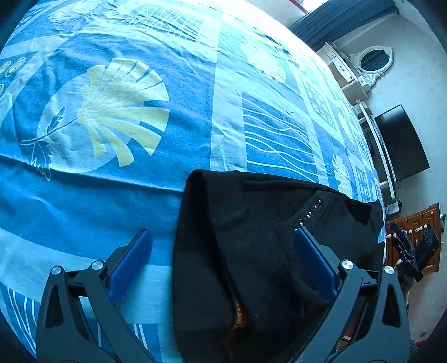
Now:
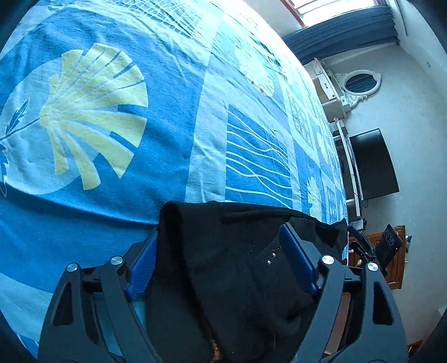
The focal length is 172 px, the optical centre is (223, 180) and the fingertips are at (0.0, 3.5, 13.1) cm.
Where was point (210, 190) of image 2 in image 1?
[232, 163]
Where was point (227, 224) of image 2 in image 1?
[249, 191]
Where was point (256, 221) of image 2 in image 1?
[278, 190]
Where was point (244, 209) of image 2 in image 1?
[265, 179]
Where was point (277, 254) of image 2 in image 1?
[304, 224]
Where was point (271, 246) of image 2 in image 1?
[297, 216]
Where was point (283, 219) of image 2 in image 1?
[308, 191]
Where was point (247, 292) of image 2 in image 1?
[273, 255]
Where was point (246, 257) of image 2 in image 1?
[271, 222]
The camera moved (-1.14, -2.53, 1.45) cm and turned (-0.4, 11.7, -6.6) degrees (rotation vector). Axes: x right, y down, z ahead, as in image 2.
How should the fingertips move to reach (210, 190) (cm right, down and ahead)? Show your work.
In image 1: (232, 163)
Lens distortion: small
Corrected for the turn = (232, 163) rotated by (0.4, -11.7, 6.6) degrees = (199, 161)
Parallax in y = 161 − 190 = -29 px
Pixels from centre = 161 − 180 = -19 px
Depth = (focal length × move down − pixels from centre × move ahead) ÷ parallax = (172 × (-2.53) − (-19) × 1.45) ÷ (-29) = (-435.16 − (-27.55)) ÷ (-29) = -407.61 ÷ (-29) = 14.1 cm
Right of the camera = (x − centre x) × depth ÷ focal length = (210 − 223) × 14.1 ÷ 172 = -1.1 cm
Down from the camera = (y − centre y) × depth ÷ focal length = (190 − 180) × 14.1 ÷ 172 = 0.8 cm
Offset = (right, down, depth) − fingertips = (-1.1, 0.8, 14.1) − (0.0, 3.5, 13.1) = (-1.1, -2.7, 1.0) cm
Between the fingers? no
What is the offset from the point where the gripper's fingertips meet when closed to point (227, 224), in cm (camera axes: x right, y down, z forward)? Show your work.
In image 1: (249, 191)
Lens distortion: small
Corrected for the turn = (249, 191) rotated by (0.4, -11.7, 6.6) degrees = (212, 191)
Parallax in y = 191 − 224 = -33 px
Pixels from centre = 191 − 180 = 11 px
Depth = (focal length × move down − pixels from centre × move ahead) ÷ parallax = (172 × (-2.53) − 11 × 1.45) ÷ (-33) = (-435.16 − 15.95) ÷ (-33) = -451.11 ÷ (-33) = 13.7 cm
Right of the camera = (x − centre x) × depth ÷ focal length = (227 − 223) × 13.7 ÷ 172 = 0.3 cm
Down from the camera = (y − centre y) × depth ÷ focal length = (224 − 180) × 13.7 ÷ 172 = 3.5 cm
Offset = (right, down, depth) − fingertips = (0.3, 3.5, 13.7) − (0.0, 3.5, 13.1) = (0.3, 0.0, 0.6) cm
Between the fingers? maybe
